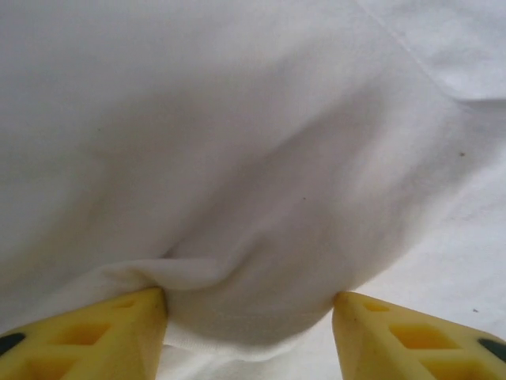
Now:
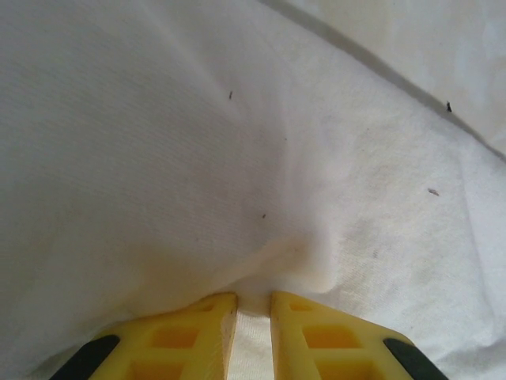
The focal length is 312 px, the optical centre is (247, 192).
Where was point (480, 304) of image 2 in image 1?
out of view
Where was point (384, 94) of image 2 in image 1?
out of view
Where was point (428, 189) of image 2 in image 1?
out of view
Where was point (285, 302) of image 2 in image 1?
on the gripper
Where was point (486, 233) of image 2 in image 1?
out of view
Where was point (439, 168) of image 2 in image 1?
out of view
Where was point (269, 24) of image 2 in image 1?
out of view
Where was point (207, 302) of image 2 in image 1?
on the gripper
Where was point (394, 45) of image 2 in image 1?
out of view
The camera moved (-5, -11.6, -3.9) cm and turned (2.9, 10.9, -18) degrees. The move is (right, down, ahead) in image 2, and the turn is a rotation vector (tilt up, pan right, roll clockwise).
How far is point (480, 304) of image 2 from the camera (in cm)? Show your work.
Match in image 1: out of view, so can't triangulate
Depth: about 15.5 cm
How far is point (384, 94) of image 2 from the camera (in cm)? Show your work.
Match in image 1: out of view, so can't triangulate
Depth: about 9.8 cm
